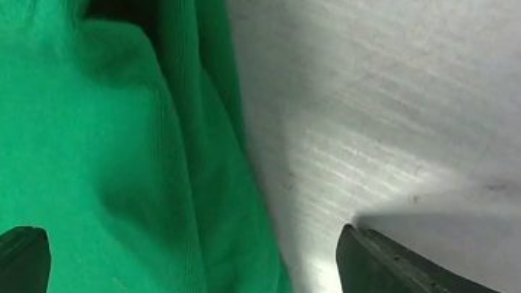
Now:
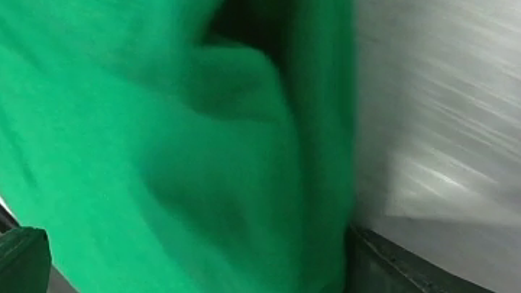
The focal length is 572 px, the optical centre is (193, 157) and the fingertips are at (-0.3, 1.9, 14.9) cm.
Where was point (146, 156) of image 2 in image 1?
[60, 136]
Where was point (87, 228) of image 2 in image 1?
[15, 217]
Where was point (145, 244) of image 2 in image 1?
[69, 222]
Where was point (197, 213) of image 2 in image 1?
[112, 185]
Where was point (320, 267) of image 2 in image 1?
[217, 223]
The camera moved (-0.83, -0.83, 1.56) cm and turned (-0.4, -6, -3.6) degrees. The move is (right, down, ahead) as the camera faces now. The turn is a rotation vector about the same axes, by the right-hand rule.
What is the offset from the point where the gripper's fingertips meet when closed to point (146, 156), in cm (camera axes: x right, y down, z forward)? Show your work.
Same point in image 1: (60, 136)
Lens distortion: small
Corrected for the turn = (60, 136) rotated by (0.4, 6, 3.6) degrees = (123, 126)
Disparity in y = 126 - 156 = -30 px
Pixels from centre = 126 - 157 = -31 px
Depth = (focal length * move down - pixels from centre * move ahead) / disparity = (572 * (-0.83) - (-31) * 1.56) / (-30) = (-474.76 - (-48.36)) / (-30) = -426.4 / (-30) = 14.2 cm
Right of the camera = (x - centre x) * depth / focal length = (146 - 193) * 14.2 / 572 = -1.2 cm
Down from the camera = (y - centre y) * depth / focal length = (156 - 157) * 14.2 / 572 = 0.0 cm
Offset = (right, down, depth) - fingertips = (-1.2, 0.0, 14.2) - (-0.3, 1.9, 14.9) = (-0.9, -1.9, -0.7) cm
Between the fingers? maybe
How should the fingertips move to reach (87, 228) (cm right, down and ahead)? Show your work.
Same point in image 1: (15, 217)
Lens distortion: small
Corrected for the turn = (15, 217) rotated by (0.4, 6, 3.6) degrees = (76, 202)
Disparity in y = 202 - 228 = -26 px
Pixels from centre = 202 - 157 = 45 px
Depth = (focal length * move down - pixels from centre * move ahead) / disparity = (572 * (-0.83) - 45 * 1.56) / (-26) = (-474.76 - 70.2) / (-26) = -544.96 / (-26) = 21.0 cm
Right of the camera = (x - centre x) * depth / focal length = (87 - 193) * 21.0 / 572 = -3.9 cm
Down from the camera = (y - centre y) * depth / focal length = (228 - 157) * 21.0 / 572 = 2.6 cm
Offset = (right, down, depth) - fingertips = (-3.9, 2.6, 21.0) - (-0.3, 1.9, 14.9) = (-3.6, 0.7, 6.1) cm
Between the fingers? no
